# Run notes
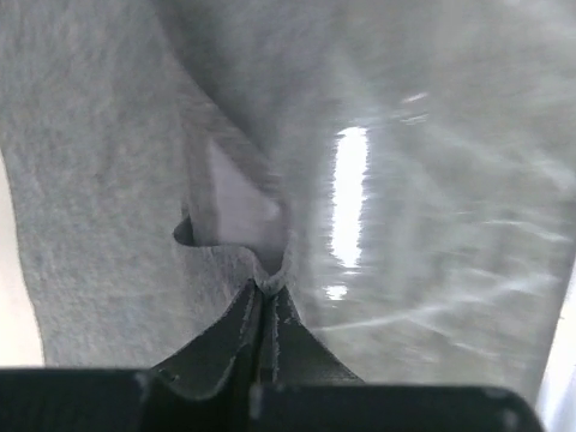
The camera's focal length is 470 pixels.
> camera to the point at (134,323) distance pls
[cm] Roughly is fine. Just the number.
18
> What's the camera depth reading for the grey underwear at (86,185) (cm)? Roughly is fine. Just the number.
16
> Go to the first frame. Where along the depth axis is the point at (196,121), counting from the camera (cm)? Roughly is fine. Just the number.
16
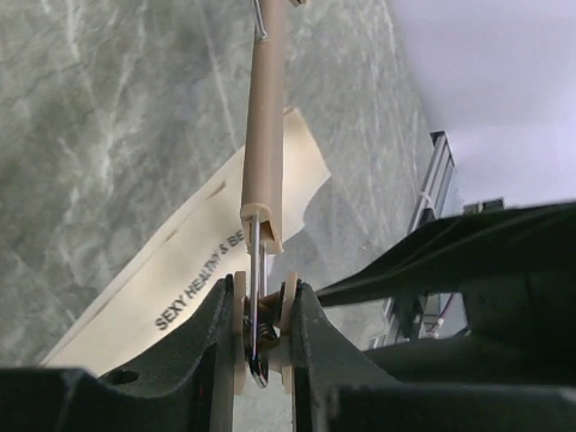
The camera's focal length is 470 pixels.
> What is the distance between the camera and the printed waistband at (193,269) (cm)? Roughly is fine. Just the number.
29
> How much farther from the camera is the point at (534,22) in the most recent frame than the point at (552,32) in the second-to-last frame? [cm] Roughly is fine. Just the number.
49
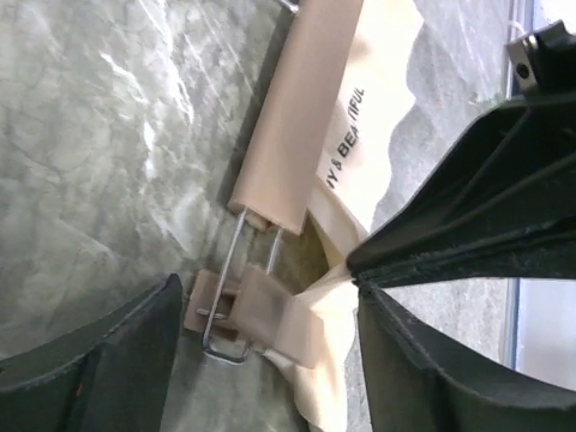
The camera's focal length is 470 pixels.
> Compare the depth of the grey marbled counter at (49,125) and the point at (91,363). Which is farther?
grey marbled counter at (49,125)
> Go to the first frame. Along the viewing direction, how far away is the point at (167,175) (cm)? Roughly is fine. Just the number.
17
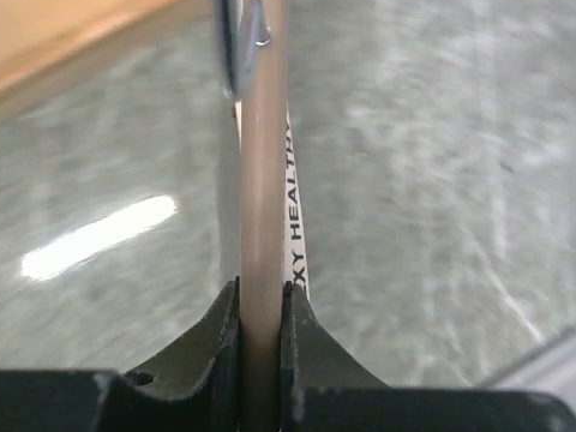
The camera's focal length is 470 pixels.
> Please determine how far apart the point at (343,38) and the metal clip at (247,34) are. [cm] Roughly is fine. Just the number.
37
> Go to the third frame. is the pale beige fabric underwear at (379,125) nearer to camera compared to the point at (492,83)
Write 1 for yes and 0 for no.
1
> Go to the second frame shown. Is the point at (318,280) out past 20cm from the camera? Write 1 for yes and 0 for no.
1
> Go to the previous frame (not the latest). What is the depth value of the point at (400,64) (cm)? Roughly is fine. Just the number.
31
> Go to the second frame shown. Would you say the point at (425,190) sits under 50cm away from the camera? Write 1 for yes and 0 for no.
0
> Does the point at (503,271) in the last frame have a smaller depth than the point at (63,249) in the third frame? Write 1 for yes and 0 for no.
0
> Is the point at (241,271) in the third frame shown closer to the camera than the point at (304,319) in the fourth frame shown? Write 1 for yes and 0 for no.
0
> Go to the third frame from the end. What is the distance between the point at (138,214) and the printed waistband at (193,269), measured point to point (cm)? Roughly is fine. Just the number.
5
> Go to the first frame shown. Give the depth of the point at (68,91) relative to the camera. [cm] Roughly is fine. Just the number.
15
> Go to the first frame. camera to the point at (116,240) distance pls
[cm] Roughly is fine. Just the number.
17
